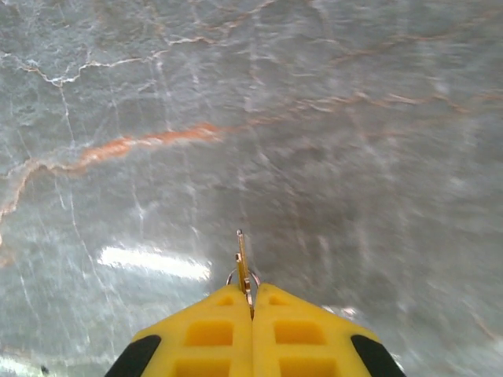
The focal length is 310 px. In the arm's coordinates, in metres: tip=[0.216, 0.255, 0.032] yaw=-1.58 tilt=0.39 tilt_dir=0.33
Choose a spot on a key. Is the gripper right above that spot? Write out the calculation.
Key: at (242, 263)
Going straight down, the gripper lands at: (262, 277)
Gap right in the picture ≈ -0.007 m
Gap up in the picture ≈ 0.006 m
Picture right, in the arm's axes = (cos(yaw), sin(yaw)) = (cos(-1.58), sin(-1.58)) = (-0.009, -1.000)
Picture up, in the arm's axes = (-sin(yaw), cos(yaw)) = (1.000, -0.009)
Move = gap right × picture right + gap up × picture up = -0.007 × (-0.009, -1.000) + 0.006 × (1.000, -0.009) = (0.006, 0.007) m
New position = tip + move = (0.216, 0.255) + (0.006, 0.007) = (0.222, 0.262) m
Distance to move = √(0.006² + 0.007²) = 0.009 m
Lined up (within 0.02 m)? 0.009 < 0.02, so yes
